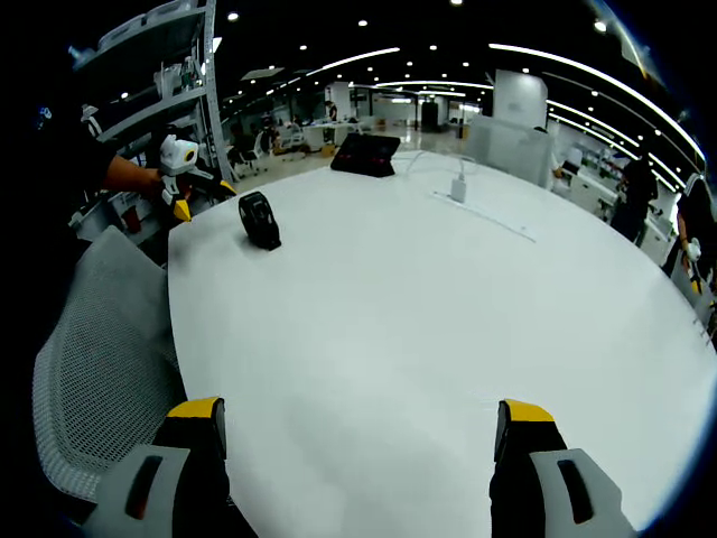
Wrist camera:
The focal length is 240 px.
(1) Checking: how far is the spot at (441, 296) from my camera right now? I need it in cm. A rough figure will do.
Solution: 26 cm
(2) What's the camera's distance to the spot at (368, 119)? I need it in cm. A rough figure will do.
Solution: 439 cm
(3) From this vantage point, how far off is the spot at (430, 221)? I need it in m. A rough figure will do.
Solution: 0.40 m
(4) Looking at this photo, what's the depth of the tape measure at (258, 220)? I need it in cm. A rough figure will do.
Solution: 35 cm
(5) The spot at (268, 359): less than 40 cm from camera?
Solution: yes
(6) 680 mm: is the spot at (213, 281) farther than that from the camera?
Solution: no
